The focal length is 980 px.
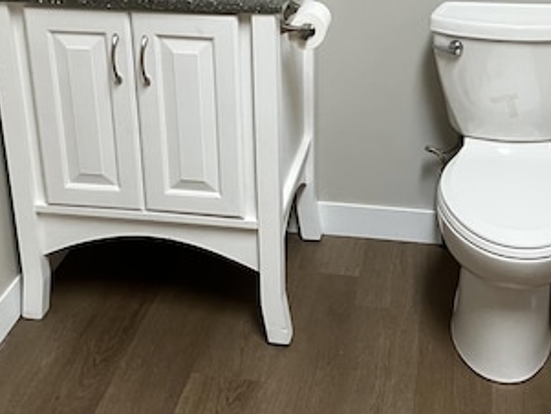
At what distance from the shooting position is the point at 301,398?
2.18 m

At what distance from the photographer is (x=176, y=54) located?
6.71 ft

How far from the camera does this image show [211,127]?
212 centimetres

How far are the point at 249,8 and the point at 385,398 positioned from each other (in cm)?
89

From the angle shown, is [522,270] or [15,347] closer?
[522,270]

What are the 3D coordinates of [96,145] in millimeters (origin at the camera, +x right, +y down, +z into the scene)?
(-397, -137, 2185)

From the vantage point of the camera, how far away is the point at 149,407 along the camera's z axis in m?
2.16

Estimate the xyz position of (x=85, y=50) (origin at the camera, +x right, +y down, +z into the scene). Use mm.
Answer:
(-406, -334, 2085)

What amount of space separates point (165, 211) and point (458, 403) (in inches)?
30.3

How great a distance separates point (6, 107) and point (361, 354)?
0.98 metres

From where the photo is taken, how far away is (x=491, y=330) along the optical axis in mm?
2187

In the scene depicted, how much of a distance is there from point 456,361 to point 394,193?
588 mm

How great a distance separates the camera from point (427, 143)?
8.59 ft

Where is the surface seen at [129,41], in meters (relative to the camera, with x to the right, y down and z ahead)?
(-0.31, -0.35, 2.05)

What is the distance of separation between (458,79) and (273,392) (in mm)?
843

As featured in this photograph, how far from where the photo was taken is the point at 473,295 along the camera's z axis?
2.20m

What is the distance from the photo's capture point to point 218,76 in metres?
2.05

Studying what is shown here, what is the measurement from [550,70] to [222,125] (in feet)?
2.57

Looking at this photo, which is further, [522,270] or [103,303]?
[103,303]

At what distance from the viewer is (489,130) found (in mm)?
2352
